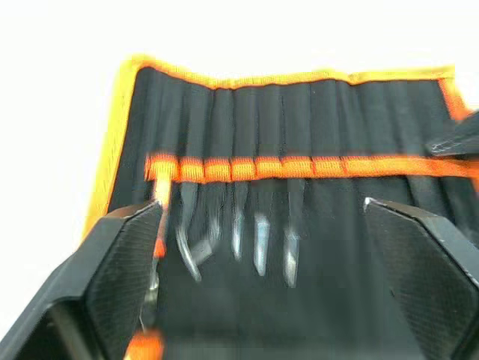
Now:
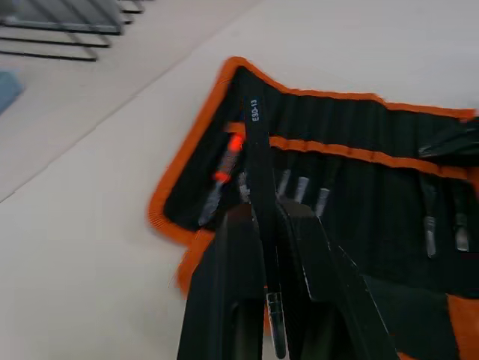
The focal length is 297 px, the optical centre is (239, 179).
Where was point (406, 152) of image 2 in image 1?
[387, 145]
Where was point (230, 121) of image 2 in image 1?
[147, 154]
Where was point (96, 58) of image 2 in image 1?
out of view
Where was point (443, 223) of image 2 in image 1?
hidden
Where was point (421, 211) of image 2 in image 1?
hidden
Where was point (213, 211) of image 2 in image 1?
[154, 305]
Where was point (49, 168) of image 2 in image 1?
out of view
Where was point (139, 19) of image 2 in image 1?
out of view
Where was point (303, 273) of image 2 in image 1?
on the gripper
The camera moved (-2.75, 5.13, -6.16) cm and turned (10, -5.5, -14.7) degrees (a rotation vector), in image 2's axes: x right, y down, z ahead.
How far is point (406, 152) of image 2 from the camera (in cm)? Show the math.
In image 1: (387, 145)
Lens distortion: small
Corrected for the turn = (387, 145) rotated by (-10, 5.5, 14.7) degrees = (423, 241)
Disparity in y = 241 - 152 = 89 px
Pixels from centre = 241 - 179 = 62 px
Depth = (focal length * move down - pixels from centre * move ahead) / disparity = (297 * 5.13 - 62 * (-6.16)) / 89 = (1523.61 - (-381.92)) / 89 = 1905.53 / 89 = 21.4 cm
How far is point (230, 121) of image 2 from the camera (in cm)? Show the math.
In image 1: (147, 154)
Lens distortion: small
Corrected for the turn = (147, 154) rotated by (-10, 5.5, 14.7) degrees = (180, 187)
Disparity in y = 187 - 121 = 66 px
Pixels from centre = 187 - 179 = 8 px
Depth = (focal length * move down - pixels from centre * move ahead) / disparity = (297 * 5.13 - 8 * (-6.16)) / 66 = (1523.61 - (-49.28)) / 66 = 1572.89 / 66 = 23.8 cm
